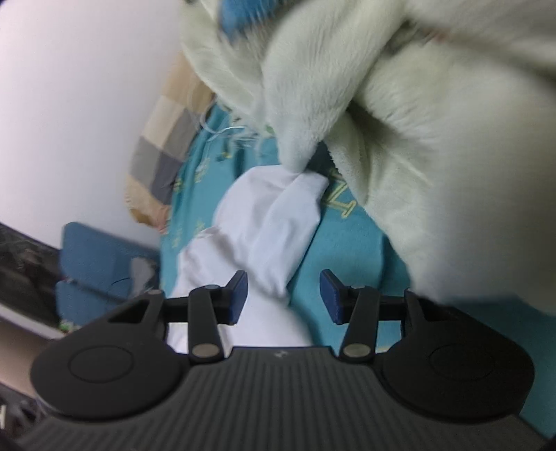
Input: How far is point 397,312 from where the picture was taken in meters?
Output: 0.083
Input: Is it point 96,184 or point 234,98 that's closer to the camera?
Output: point 234,98
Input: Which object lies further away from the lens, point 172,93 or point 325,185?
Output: point 172,93
